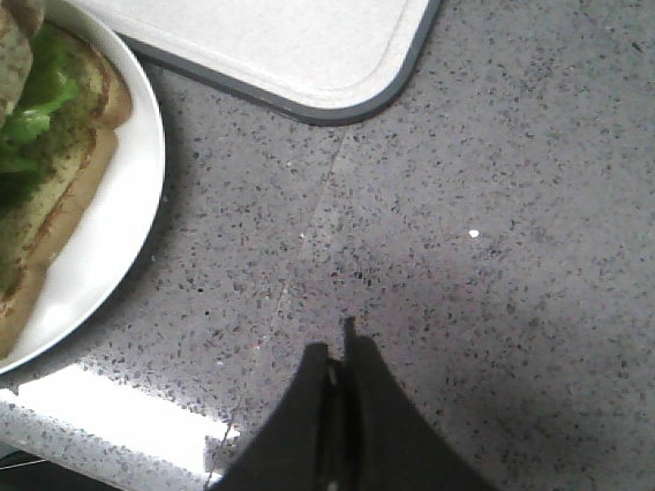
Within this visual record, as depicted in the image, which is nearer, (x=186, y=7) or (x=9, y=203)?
(x=9, y=203)

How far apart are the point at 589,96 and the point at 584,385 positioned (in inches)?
5.50

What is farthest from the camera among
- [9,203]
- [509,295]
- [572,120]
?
[572,120]

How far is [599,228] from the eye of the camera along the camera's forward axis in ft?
0.865

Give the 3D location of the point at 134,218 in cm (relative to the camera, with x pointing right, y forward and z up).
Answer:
(-8.4, 24.8, 1.2)

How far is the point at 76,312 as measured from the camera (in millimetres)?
233

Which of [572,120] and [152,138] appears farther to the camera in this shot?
[572,120]

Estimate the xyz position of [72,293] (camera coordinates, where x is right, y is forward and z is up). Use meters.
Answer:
(-0.108, 0.243, -0.020)

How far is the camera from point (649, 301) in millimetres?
256

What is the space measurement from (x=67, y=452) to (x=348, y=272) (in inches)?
5.35

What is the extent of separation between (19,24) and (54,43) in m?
0.032

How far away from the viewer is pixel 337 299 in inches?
9.91

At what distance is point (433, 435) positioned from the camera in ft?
0.263

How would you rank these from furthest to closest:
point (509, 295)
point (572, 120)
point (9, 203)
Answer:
point (572, 120) → point (509, 295) → point (9, 203)

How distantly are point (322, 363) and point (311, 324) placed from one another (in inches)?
5.82

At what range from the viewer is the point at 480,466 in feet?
0.777

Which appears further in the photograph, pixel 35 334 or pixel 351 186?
pixel 351 186

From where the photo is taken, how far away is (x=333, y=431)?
9.1cm

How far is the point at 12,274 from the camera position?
9.01 inches

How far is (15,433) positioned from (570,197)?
0.261m

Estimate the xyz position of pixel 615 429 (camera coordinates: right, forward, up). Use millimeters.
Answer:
(121, 242, -77)

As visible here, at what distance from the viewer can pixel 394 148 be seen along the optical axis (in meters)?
0.271

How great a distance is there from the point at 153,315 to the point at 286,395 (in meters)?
0.170
